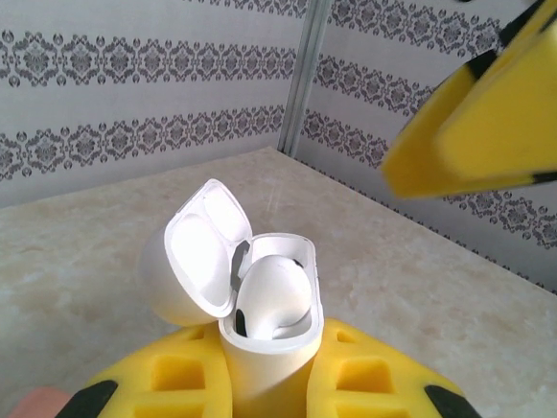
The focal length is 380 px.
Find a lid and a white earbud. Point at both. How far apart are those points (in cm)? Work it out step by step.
Lid: pixel (187, 283), depth ≈ 6.6 cm
White earbud: pixel (274, 296), depth ≈ 7.3 cm
Gap in the image plane ≈ 1.6 cm
Depth gap = 7.3 - 6.6 = 0.7 cm
Straight-line distance = sqrt(gap in the image plane^2 + depth gap^2) = sqrt(1.6^2 + 0.7^2) = 1.7 cm
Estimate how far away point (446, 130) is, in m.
0.10
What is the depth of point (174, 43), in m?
0.64
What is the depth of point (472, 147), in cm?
10.1
